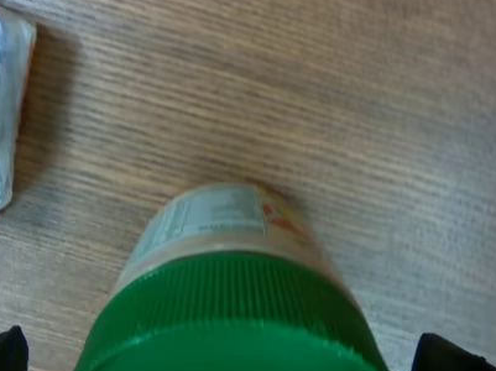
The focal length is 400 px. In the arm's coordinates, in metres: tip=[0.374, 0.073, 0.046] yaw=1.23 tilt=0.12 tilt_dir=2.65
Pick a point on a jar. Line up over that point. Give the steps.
Jar: at (243, 318)
Going straight down, the gripper lands at: (217, 252)
Error right in the picture ≈ 0.003 m
Error up in the picture ≈ 0.024 m, ignoring height (the point only appears below the landing spot because of the viewpoint)
Picture right, in the arm's axes = (cos(yaw), sin(yaw)) = (cos(1.23), sin(1.23)) = (0.334, 0.942)
Picture up, in the arm's axes = (-sin(yaw), cos(yaw)) = (-0.942, 0.334)
Move = error right × picture right + error up × picture up = 0.003 × (0.334, 0.942) + 0.024 × (-0.942, 0.334) = (-0.022, 0.011) m
Goal = tip + move = (0.374, 0.073) + (-0.022, 0.011) = (0.352, 0.084) m
Distance to move = √((-0.022)² + 0.011²) = 0.025 m
Lined up to begin with (within 0.02 m)? 0.025 ≥ 0.02, so no
